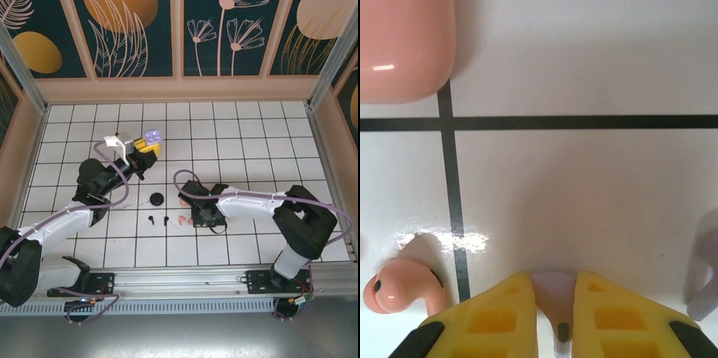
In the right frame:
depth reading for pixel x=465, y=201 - 0.092 m
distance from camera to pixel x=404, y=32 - 0.065 m
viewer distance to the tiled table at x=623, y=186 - 0.087 m
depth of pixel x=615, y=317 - 0.070 m
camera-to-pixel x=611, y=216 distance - 0.090 m
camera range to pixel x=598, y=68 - 0.079 m
